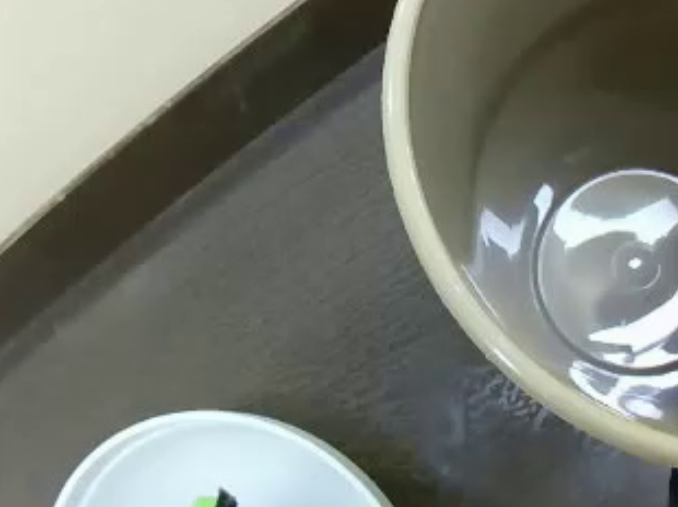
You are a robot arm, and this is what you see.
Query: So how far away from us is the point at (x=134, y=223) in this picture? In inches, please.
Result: 10.2
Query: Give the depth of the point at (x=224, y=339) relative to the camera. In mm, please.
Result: 248
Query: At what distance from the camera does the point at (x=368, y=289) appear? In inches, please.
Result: 9.7
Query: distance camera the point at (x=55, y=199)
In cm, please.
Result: 24.3
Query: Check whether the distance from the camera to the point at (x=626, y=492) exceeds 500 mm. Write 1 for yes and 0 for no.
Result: 0
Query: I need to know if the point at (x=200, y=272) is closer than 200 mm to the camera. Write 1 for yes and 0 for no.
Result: 0
